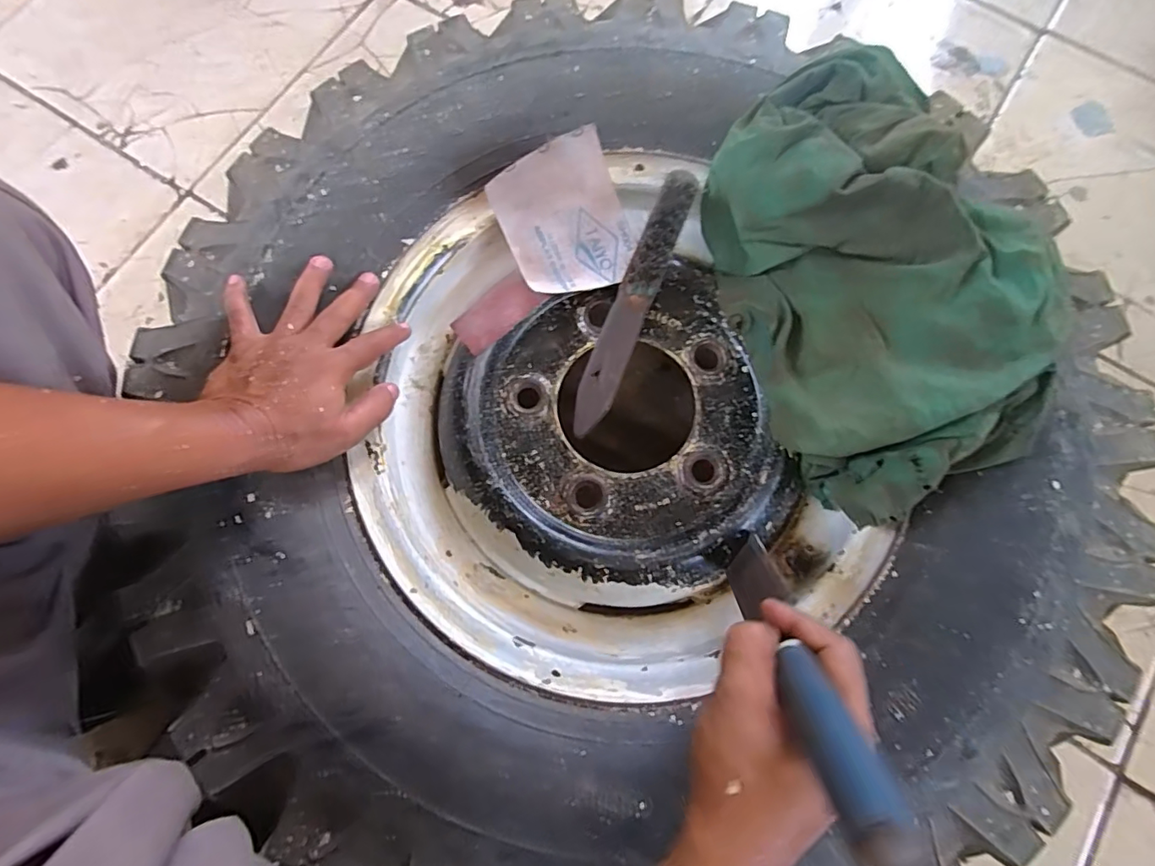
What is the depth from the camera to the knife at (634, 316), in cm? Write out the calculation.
Opposite edges: (686, 170), (578, 438)
Physical size across the view: about 23.0 cm
Size in the image = sqrt((686 - 578)^2 + (438 - 170)^2) = 289 px
Focal length: about 540 px
Depth = focal length * physical size / size in the image = 540 * 23.0 / 289 = 43.0 cm
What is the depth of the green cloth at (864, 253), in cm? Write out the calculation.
Opposite edges: (799, 66), (1010, 460)
Physical size across the view: about 33.4 cm
Size in the image = sqrt((1010 - 799)^2 + (460 - 66)^2) = 447 px
Depth = focal length * physical size / size in the image = 540 * 33.4 / 447 = 40.3 cm
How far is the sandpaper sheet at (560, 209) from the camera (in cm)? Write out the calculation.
Opposite edges: (543, 144), (595, 289)
Physical size across the view: about 12.7 cm
Size in the image = sqrt((595 - 543)^2 + (289 - 144)^2) = 154 px
Depth = focal length * physical size / size in the image = 540 * 12.7 / 154 = 44.5 cm
